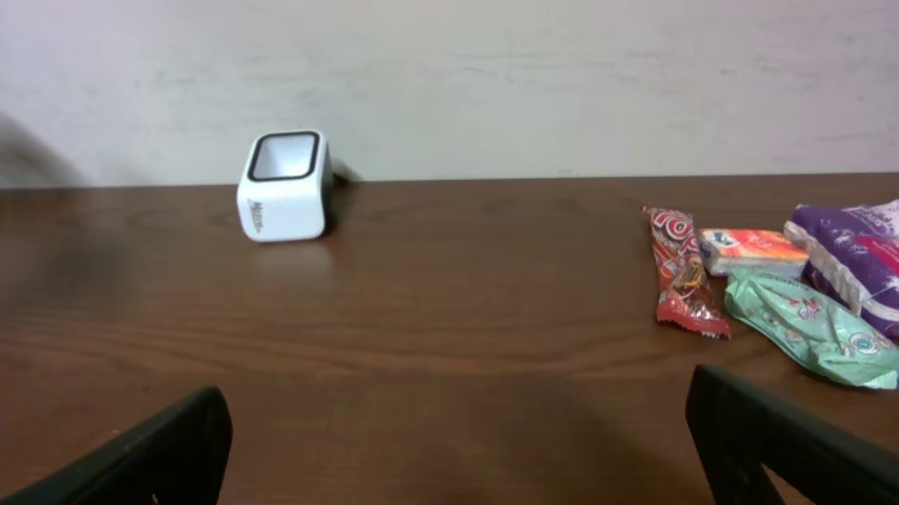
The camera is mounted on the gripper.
Operator: left/right distance from the fingertips to the snack bar wrapper located at (x=825, y=337)
Robot: 246 mm right
Operator: How far to go forward till I'm level with the snack bar wrapper located at (x=825, y=337)?
Robot: 173 mm
